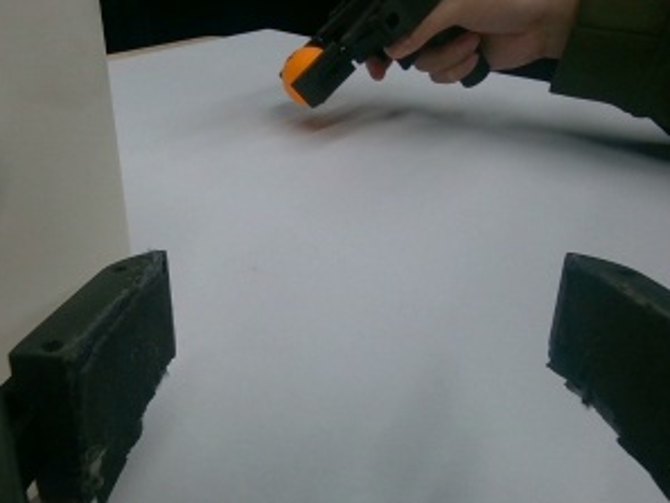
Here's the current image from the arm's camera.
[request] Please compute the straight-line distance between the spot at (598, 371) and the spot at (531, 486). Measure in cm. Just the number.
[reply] 7.8
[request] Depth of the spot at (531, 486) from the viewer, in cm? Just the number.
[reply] 14.6
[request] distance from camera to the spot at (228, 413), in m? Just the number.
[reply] 0.157
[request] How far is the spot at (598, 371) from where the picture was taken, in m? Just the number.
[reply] 0.087
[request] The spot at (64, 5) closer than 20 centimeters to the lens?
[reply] yes
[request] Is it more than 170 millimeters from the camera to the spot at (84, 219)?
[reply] no
